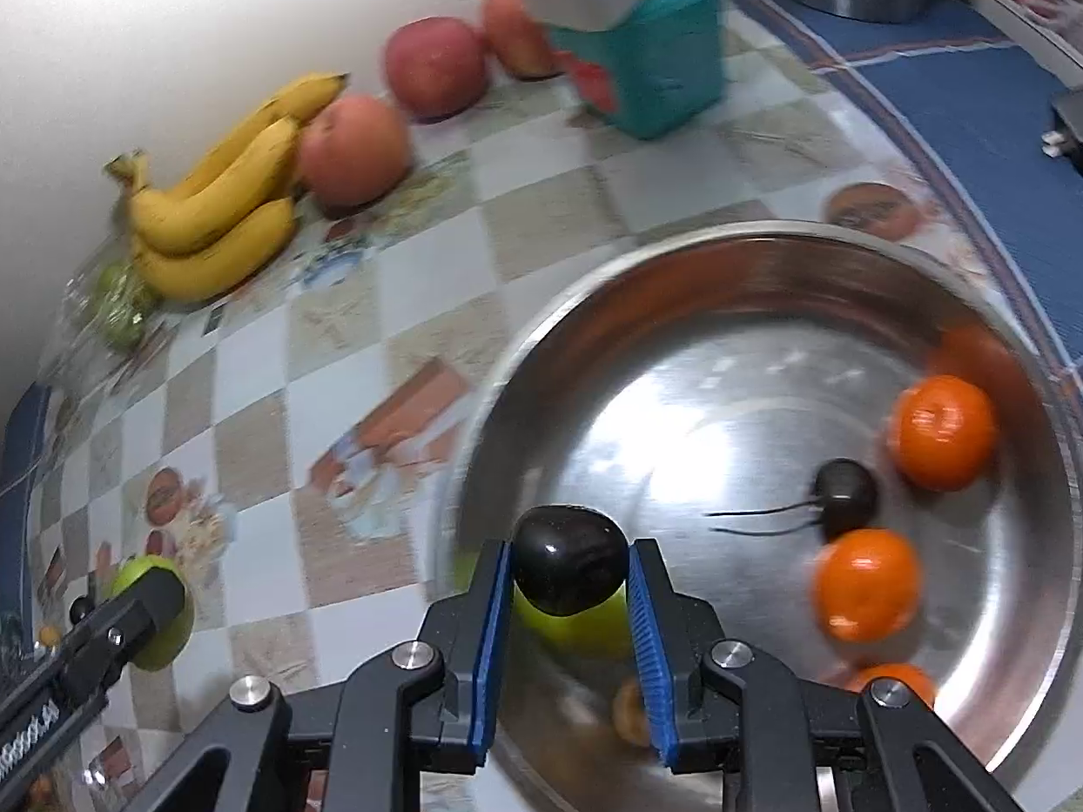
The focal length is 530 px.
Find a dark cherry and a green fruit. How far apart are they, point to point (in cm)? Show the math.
Dark cherry: at (568, 552), depth ≈ 11.5 cm
Green fruit: at (171, 639), depth ≈ 13.9 cm
Difference across the image ≈ 14.7 cm
Depth difference = 13.9 − 11.5 = 2.4 cm
Distance = √(difference across the image² + depth difference²) = √(14.7² + 2.4²) = 14.9 cm
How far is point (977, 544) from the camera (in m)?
0.149
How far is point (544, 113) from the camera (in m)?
0.290
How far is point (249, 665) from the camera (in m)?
0.221
